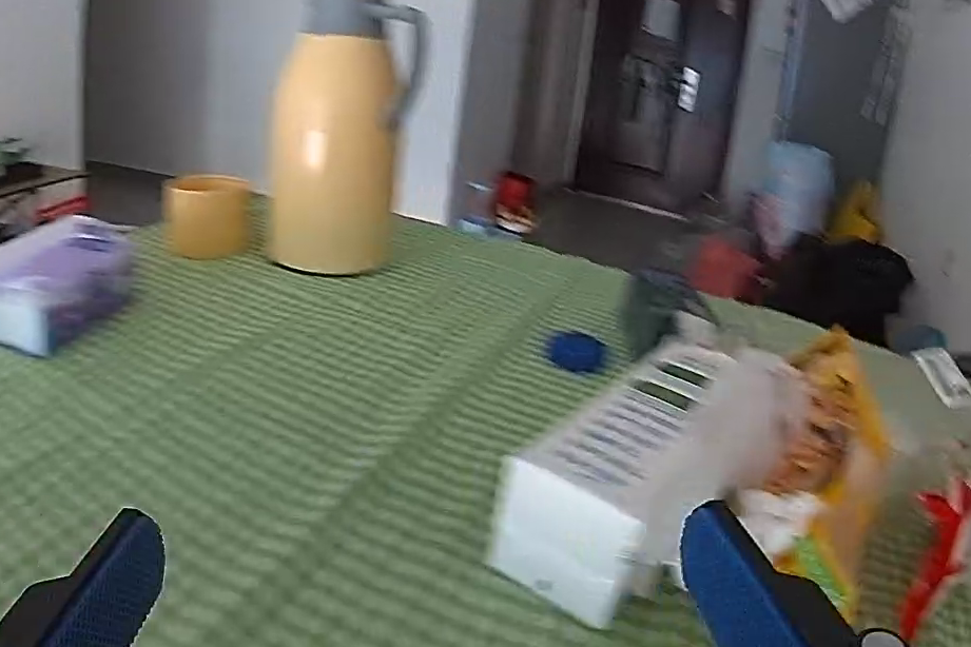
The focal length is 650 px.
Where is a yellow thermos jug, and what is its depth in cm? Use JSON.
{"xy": [332, 138], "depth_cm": 61.3}
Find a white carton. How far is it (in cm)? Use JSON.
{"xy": [597, 477], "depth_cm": 29.9}
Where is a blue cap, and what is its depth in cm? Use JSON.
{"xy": [575, 351], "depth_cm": 56.8}
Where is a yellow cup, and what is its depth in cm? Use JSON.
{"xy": [207, 214], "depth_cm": 68.9}
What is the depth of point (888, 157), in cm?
263.6
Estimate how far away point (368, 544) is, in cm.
34.9
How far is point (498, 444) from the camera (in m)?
0.45
